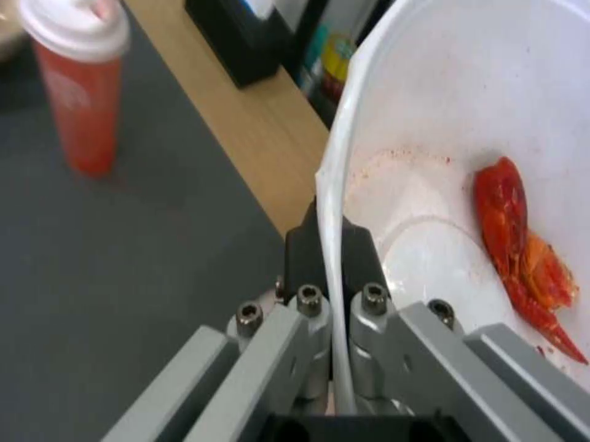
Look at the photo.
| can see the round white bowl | yes |
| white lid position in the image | (77, 38) |
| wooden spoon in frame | no |
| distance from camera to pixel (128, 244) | 16.1 inches |
